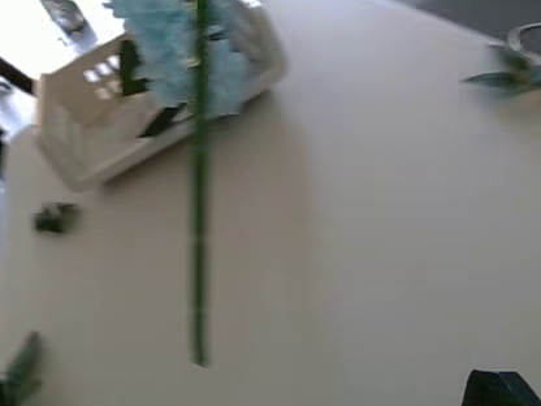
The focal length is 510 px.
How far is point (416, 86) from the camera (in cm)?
62.3
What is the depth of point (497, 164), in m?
0.49
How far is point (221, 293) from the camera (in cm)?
51.3
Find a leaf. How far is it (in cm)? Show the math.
Pixel: (130, 57)
Endpoints: (129, 40), (134, 93)
Apparent size = sqrt((134 - 129)^2 + (93 - 40)^2) = 53 px
Actual size: about 7.9 cm
Distance from the camera = focal length * actual size / apparent size = 510 * 7.9 / 53 = 76.0 cm
